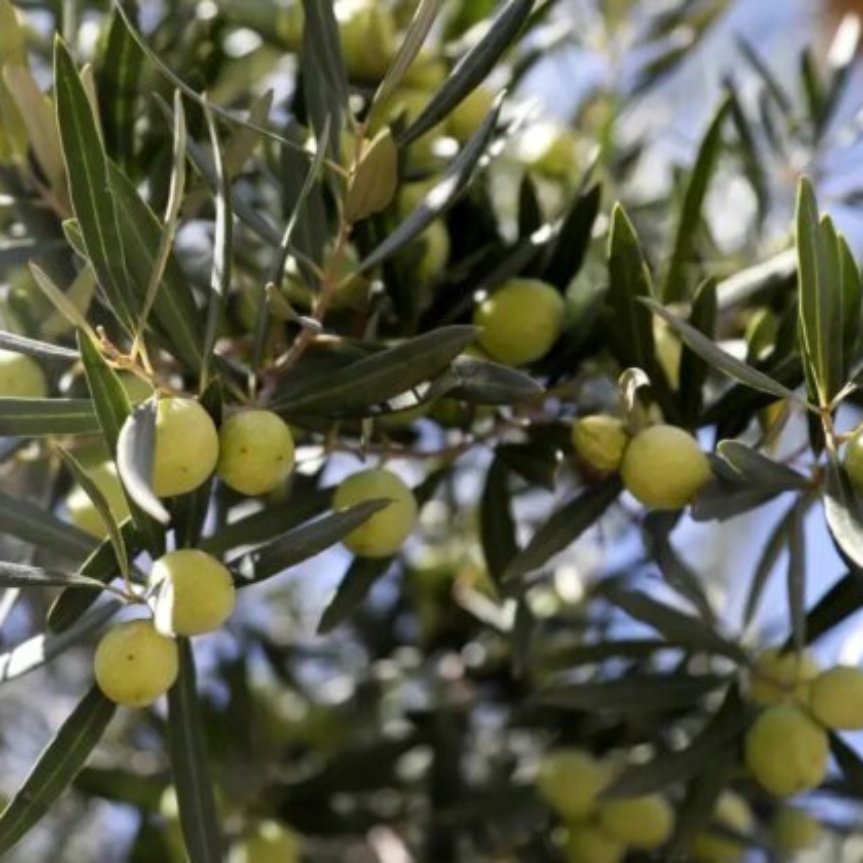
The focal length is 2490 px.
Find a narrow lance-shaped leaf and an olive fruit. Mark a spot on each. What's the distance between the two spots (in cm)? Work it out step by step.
Narrow lance-shaped leaf: at (91, 185), depth ≈ 45.9 cm
Olive fruit: at (664, 467), depth ≈ 49.0 cm
Offset across the image ≈ 12.2 cm
Depth offset = 49.0 − 45.9 = 3.1 cm
Straight-line distance = √(offset across the image² + depth offset²) = √(12.2² + 3.1²) = 12.6 cm
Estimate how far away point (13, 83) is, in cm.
50.8
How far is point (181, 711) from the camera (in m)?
0.499
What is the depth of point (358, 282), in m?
0.517
